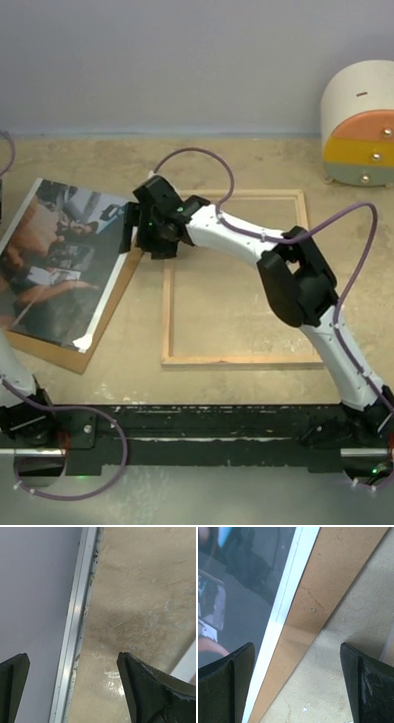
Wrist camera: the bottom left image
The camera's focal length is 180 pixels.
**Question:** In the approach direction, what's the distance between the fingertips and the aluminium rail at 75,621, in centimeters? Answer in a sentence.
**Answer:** The approach-axis offset between the TCP and the aluminium rail at 75,621 is 5.6cm.

